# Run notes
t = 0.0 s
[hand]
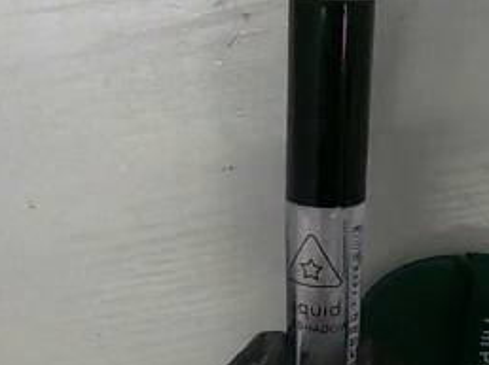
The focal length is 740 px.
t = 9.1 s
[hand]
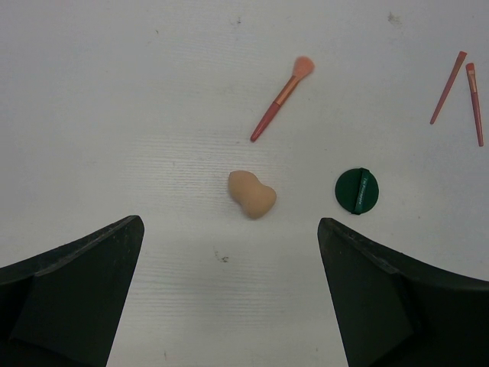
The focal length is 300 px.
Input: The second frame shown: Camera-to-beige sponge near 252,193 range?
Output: I'd estimate 0.302 meters.
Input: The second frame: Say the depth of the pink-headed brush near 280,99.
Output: The pink-headed brush near 280,99 sits about 0.336 meters away.
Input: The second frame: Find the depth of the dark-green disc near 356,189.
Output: Maybe 0.337 meters.
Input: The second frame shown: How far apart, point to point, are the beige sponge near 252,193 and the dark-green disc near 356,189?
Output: They're about 0.124 meters apart.
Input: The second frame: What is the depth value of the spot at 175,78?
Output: The camera is 0.336 meters from the spot at 175,78.
